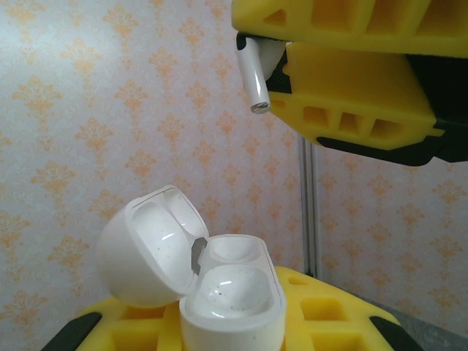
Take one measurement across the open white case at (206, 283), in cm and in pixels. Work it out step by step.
Physical span ≈ 4.0 cm
Edge pixels: (108, 224), (284, 331)
Apparent span = sqrt((284 - 108)^2 + (331 - 224)^2) = 206 px
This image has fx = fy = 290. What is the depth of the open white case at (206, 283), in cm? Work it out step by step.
Distance from the camera = focal length * physical span / apparent span = 290 * 4.0 / 206 = 5.6 cm
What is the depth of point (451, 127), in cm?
8.5
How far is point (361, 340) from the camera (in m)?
0.056
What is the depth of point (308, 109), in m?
0.103
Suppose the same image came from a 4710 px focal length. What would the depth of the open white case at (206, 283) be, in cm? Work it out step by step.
Distance from the camera = focal length * physical span / apparent span = 4710 * 4.0 / 206 = 91.5 cm
